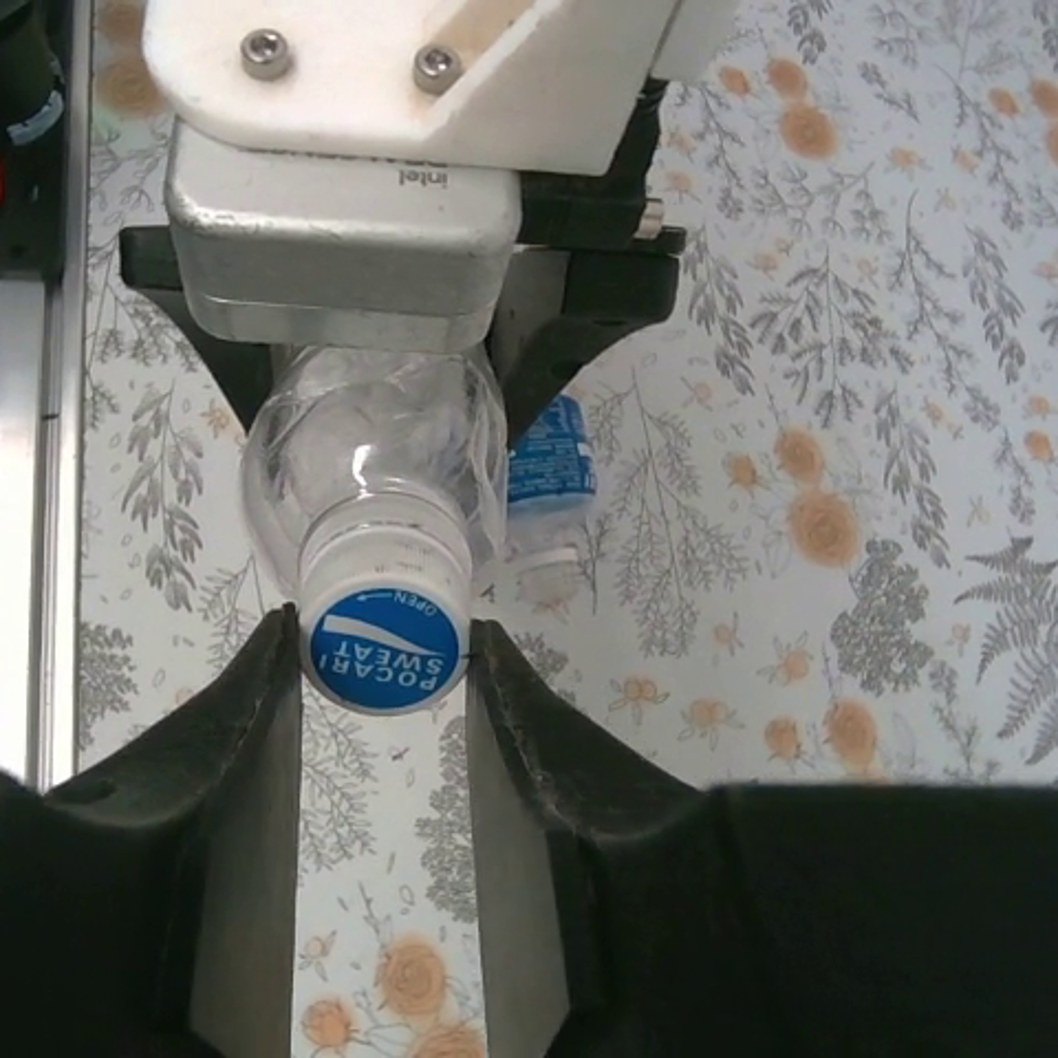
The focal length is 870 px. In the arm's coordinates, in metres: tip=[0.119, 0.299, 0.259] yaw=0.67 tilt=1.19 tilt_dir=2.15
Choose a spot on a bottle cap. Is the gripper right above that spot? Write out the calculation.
Bottle cap: at (380, 646)
Spot straight below the gripper: (390, 636)
Offset right in the image ≈ -0.003 m
Offset up in the image ≈ -0.004 m
Image right, in the arm's axes = (cos(yaw), sin(yaw)) = (cos(0.67), sin(0.67)) = (0.784, 0.621)
Image up, in the arm's axes = (-sin(yaw), cos(yaw)) = (-0.621, 0.784)
Move = offset right * image right + offset up * image up = -0.003 * (0.784, 0.621) + (-0.004) * (-0.621, 0.784) = (0.000, -0.005) m
New position = tip + move = (0.119, 0.299) + (0.000, -0.005) = (0.119, 0.294) m
Distance to move = sqrt(0.000^2 + (-0.005)^2) = 0.005 m
Lined up (within 0.02 m)? 0.005 < 0.02, so yes
